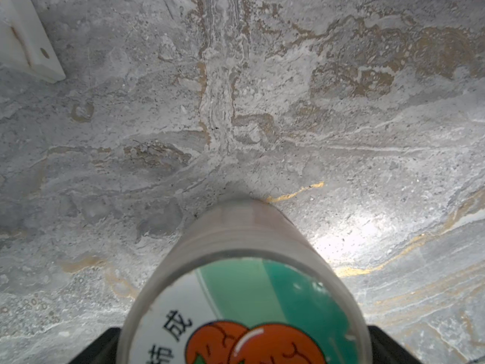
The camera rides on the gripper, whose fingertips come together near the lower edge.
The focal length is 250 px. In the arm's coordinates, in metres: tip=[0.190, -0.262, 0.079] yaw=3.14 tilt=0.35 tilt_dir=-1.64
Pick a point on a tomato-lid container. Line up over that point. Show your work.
Tomato-lid container: at (245, 349)
Where the gripper would land: (243, 342)
Error right in the image ≈ 0.000 m
Error up in the image ≈ 0.008 m (as if seen from straight overhead; perspective puts the point's pixel below the landing spot)
Image right, in the arm's axes = (cos(yaw), sin(yaw)) = (cos(3.14), sin(3.14)) = (-1.000, 0.002)
Image up, in the arm's axes = (-sin(yaw), cos(yaw)) = (-0.002, -1.000)
Move = error right · image right + error up · image up = 0.000 · (-1.000, 0.002) + 0.008 · (-0.002, -1.000) = (0.000, -0.008) m
Target = tip + move = (0.190, -0.262) + (0.000, -0.008) = (0.190, -0.270) m
Distance to move = √(0.000² + (-0.008)²) = 0.008 m
Lined up already (within 0.02 m)? 0.008 < 0.02, so yes
